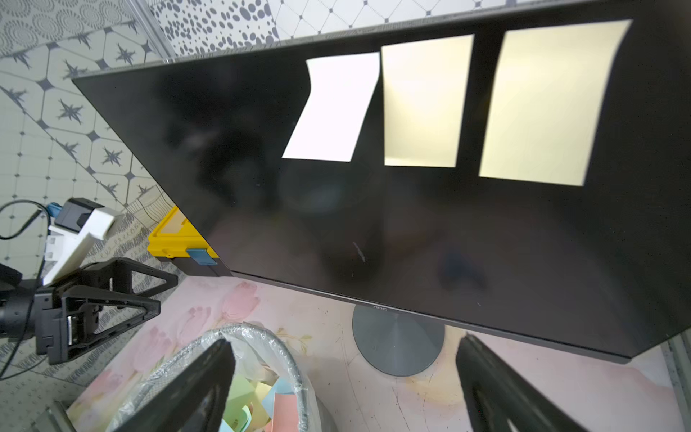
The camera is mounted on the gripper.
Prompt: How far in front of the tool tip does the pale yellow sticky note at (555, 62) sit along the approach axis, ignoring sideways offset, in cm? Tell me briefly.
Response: 9.0 cm or so.

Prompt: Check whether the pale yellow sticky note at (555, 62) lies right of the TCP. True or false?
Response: True.

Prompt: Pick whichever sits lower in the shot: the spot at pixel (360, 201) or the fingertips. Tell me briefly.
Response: The fingertips are lower in the shot.

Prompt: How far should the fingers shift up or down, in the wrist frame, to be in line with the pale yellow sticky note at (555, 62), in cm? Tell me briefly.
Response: Jog 9.7 cm up.

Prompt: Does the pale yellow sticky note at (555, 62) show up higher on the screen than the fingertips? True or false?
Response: True.

